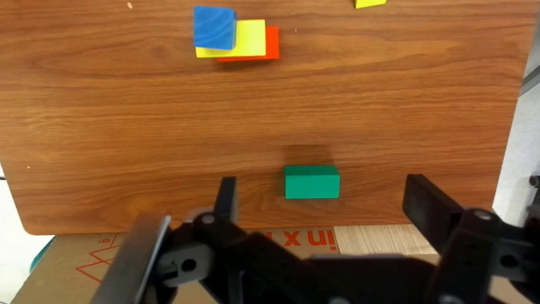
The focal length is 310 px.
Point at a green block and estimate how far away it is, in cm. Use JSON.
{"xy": [312, 180], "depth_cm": 35.0}
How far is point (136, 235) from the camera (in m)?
0.101
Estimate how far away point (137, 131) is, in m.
0.358
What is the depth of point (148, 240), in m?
0.099
